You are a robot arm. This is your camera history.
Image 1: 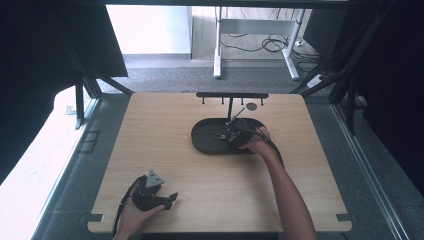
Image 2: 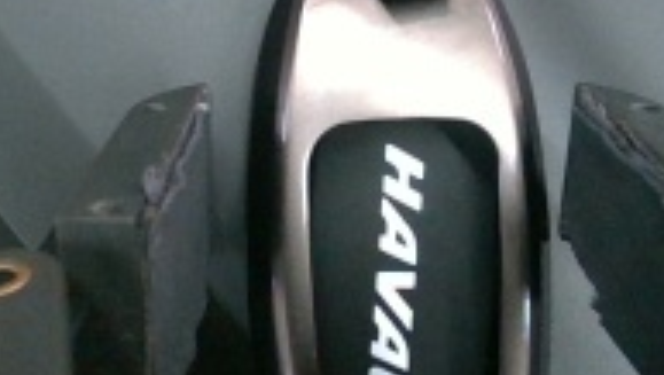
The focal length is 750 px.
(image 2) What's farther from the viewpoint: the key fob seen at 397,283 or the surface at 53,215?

the surface at 53,215

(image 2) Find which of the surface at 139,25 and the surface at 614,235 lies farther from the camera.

the surface at 139,25

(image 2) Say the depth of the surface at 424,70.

8.7 cm

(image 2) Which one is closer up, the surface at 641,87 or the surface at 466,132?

the surface at 466,132

